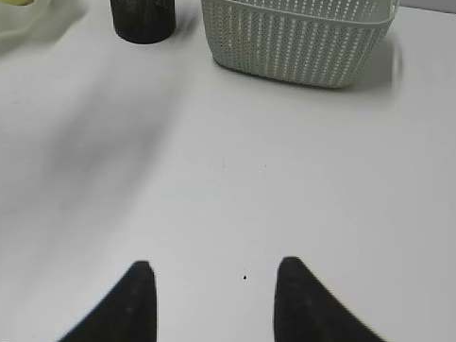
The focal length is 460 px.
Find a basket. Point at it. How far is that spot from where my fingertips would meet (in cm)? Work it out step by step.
Where the fingertips would meet: pixel (218, 297), depth ~ 12.1 cm
Basket: pixel (299, 37), depth ~ 45.6 cm
Forward = object depth - fingertip depth = 45.6 - 12.1 = 33.5 cm
Right of the fingertips ~ 7.6 cm
Down from the fingertips ~ -18.5 cm
Distance = sqrt(forward**2 + right**2 + down**2) = sqrt(33.5**2 + 7.6**2 + (-18.5)**2) = 39.0 cm
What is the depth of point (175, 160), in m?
0.44
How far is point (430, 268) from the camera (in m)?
0.38
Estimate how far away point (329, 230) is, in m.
0.40
